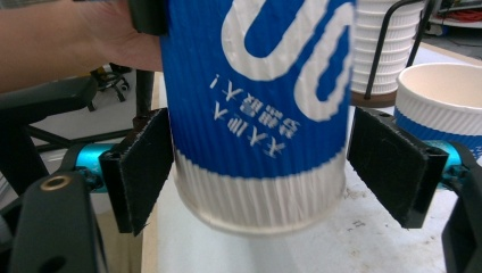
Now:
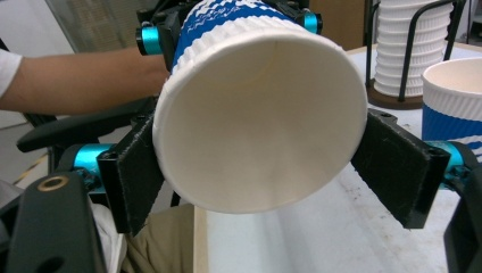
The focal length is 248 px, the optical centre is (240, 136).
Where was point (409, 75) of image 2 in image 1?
[377, 73]
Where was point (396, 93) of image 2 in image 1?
[362, 90]
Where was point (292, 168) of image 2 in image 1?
[265, 207]
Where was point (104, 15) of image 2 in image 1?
out of view
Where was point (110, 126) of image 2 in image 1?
[42, 113]
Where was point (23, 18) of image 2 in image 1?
out of view
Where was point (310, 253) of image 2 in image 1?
out of view
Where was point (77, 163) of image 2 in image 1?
on the gripper
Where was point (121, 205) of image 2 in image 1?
on the gripper
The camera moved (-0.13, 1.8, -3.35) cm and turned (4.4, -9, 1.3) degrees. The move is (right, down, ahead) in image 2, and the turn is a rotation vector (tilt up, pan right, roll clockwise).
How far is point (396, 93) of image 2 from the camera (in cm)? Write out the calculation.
Same point in image 1: (362, 90)
Lens distortion: small
With the camera's turn undone = (362, 90) rotated by (-4.4, 9, -1.3) degrees = (412, 103)
Parallax in x = 412 − 396 = 16 px
Pixels from centre = 412 − 240 = 172 px
Depth = (focal length × move right − pixels from centre × move ahead) ÷ parallax = (248 × (-0.13) − 172 × (-3.35)) ÷ 16 = (-32.24 − (-576.2)) ÷ 16 = 543.96 ÷ 16 = 34.0 cm
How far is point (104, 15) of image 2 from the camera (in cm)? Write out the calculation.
Same point in image 1: out of view, so can't triangulate
Depth by eye ≈ 211.0 cm
